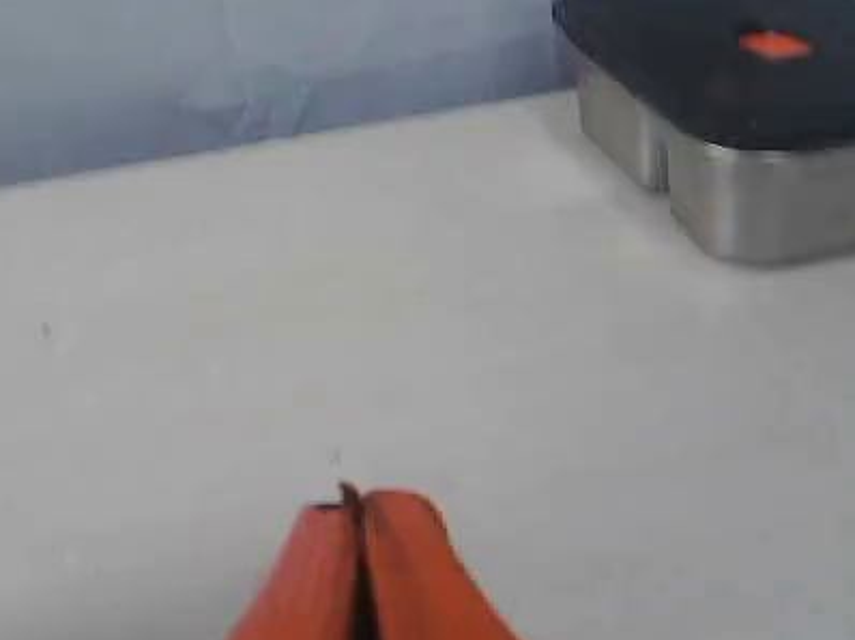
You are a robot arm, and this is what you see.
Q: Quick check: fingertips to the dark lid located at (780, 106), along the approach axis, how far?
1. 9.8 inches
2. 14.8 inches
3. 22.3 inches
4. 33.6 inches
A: 2
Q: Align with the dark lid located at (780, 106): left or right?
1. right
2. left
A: 1
